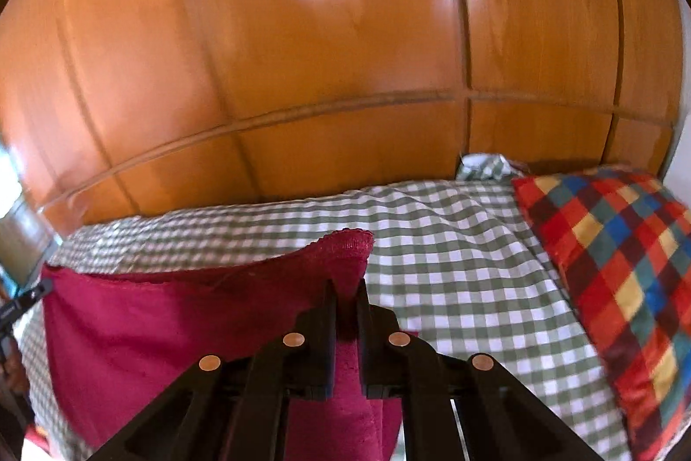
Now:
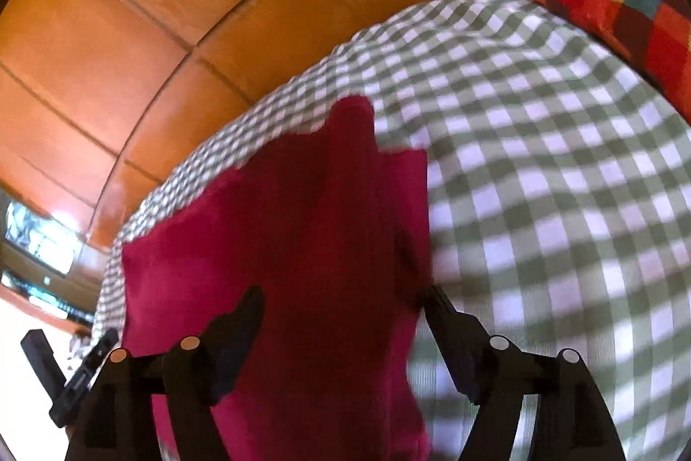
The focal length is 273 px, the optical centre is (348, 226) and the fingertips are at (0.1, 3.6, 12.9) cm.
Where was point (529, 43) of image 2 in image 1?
[506, 261]
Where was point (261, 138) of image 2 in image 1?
[266, 240]
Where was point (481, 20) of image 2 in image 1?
[479, 228]
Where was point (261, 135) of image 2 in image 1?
[266, 236]
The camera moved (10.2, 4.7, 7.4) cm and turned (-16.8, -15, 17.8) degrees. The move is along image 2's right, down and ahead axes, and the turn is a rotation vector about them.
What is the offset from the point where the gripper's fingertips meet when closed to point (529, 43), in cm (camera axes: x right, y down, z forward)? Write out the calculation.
In image 1: (506, 261)
Lens distortion: too large to triangulate
Depth by eye ≈ 14.7 cm
Right of the camera ≈ 14.9 cm
Down from the camera ≈ -15.0 cm
From the fingertips = (right, down, depth) − fingertips = (14.9, -15.0, 14.7) − (0.1, 3.6, 12.9) = (14.8, -18.6, 1.8) cm
Between the fingers? no
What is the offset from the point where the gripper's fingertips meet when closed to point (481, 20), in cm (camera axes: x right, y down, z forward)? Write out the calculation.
In image 1: (479, 228)
Lens distortion: too large to triangulate
Depth by eye ≈ 17.9 cm
Right of the camera ≈ 12.6 cm
Down from the camera ≈ -19.4 cm
From the fingertips = (right, down, depth) − fingertips = (12.6, -19.4, 17.9) − (0.1, 3.6, 12.9) = (12.5, -23.0, 5.0) cm
Between the fingers? no
